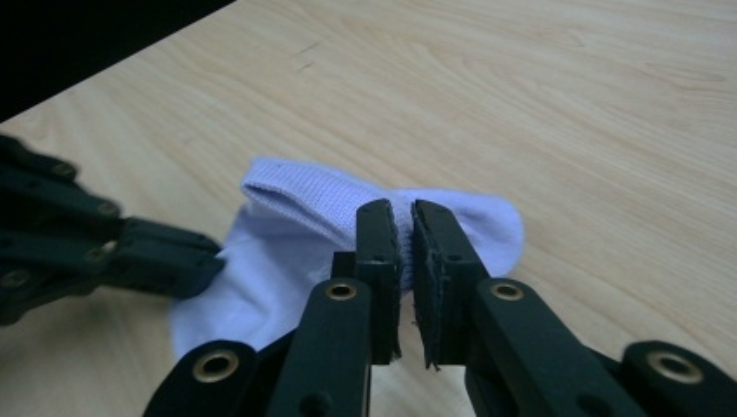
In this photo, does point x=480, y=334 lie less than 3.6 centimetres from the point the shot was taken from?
no

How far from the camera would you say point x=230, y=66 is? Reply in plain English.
The camera's distance to point x=230, y=66 comes out to 29.7 centimetres.

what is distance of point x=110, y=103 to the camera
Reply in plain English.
By my estimate, point x=110, y=103 is 29.2 centimetres from the camera.

